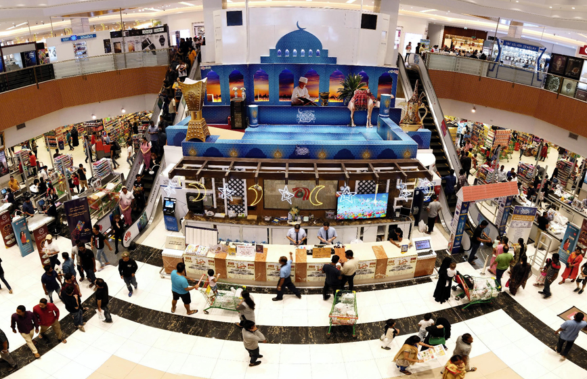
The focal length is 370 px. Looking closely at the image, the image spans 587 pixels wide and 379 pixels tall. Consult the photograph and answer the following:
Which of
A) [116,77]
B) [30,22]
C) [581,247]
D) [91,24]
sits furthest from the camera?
[91,24]

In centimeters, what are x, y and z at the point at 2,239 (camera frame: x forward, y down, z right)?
(1188, 166, -961)

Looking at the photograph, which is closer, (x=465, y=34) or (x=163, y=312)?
(x=163, y=312)

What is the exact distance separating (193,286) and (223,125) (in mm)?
8017

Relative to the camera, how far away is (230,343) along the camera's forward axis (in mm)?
7773

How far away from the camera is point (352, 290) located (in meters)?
8.84

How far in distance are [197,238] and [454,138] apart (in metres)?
17.2

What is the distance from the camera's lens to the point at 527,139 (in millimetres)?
21065

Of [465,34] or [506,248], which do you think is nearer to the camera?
[506,248]

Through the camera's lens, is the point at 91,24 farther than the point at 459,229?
Yes

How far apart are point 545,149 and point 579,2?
7110 mm

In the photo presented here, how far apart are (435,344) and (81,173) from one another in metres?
14.7

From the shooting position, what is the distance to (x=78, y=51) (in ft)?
58.1

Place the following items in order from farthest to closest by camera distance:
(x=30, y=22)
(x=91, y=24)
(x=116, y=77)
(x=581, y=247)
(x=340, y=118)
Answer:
(x=91, y=24) → (x=30, y=22) → (x=116, y=77) → (x=340, y=118) → (x=581, y=247)

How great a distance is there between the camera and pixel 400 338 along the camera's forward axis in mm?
7966

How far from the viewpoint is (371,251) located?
9511 mm

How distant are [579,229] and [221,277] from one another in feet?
31.4

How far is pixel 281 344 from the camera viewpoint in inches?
305

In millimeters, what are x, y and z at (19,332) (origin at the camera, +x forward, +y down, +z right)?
(7197, 2835, -5429)

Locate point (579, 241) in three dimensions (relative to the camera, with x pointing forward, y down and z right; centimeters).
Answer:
(1040, 144, 793)

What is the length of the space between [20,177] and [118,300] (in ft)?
33.4

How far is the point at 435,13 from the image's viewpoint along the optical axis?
28384 millimetres

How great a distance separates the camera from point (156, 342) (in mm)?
7799
